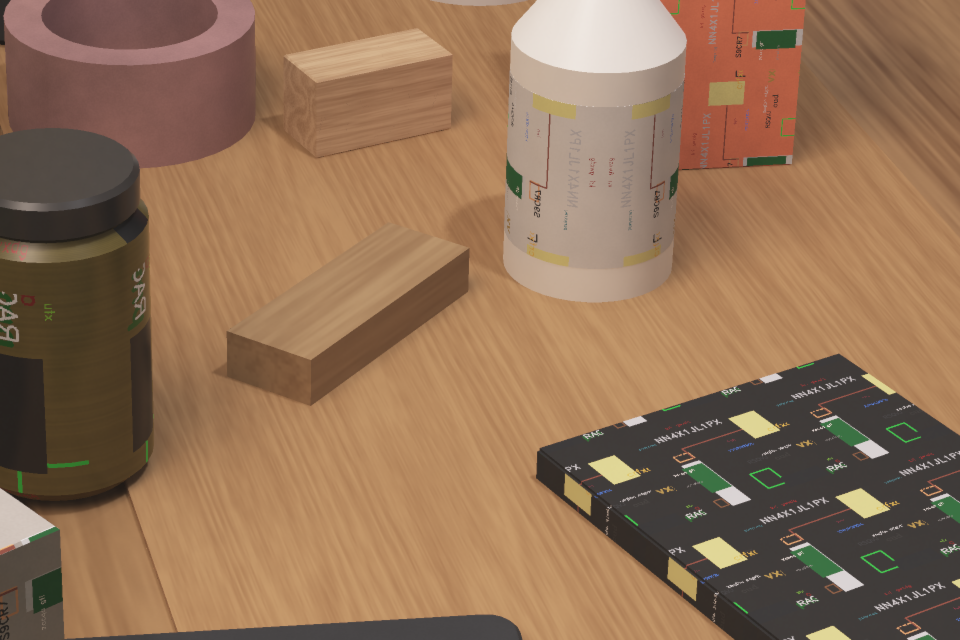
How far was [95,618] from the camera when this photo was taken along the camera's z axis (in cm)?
106.2

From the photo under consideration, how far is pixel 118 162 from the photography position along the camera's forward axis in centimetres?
109.1

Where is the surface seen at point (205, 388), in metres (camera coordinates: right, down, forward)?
(-0.103, 0.026, 1.193)

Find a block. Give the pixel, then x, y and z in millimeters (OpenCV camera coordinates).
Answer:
(367, 92), at (-48, -97, 1364)

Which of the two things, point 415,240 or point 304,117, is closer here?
point 415,240

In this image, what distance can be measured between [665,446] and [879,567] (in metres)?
0.102

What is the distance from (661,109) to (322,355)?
167 mm

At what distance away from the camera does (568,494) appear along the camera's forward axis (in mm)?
1127

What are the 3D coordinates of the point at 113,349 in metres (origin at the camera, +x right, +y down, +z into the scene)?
(-0.126, 0.010, 1.095)

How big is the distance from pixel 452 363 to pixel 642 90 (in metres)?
0.127

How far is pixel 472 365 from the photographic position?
3.982 feet

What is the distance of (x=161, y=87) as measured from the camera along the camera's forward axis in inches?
52.68

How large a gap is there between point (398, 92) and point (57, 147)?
0.973 ft

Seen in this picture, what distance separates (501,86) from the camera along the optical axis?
4.715 feet

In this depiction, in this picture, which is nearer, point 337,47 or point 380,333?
point 380,333

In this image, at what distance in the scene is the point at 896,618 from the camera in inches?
41.31

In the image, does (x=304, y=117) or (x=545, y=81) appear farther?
(x=304, y=117)

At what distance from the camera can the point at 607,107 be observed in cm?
122.0
